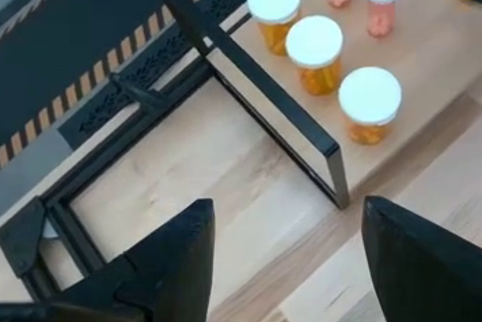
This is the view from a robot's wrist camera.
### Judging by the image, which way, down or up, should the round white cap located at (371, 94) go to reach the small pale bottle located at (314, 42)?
Up

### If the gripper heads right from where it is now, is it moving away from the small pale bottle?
No

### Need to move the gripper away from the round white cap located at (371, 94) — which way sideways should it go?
Left

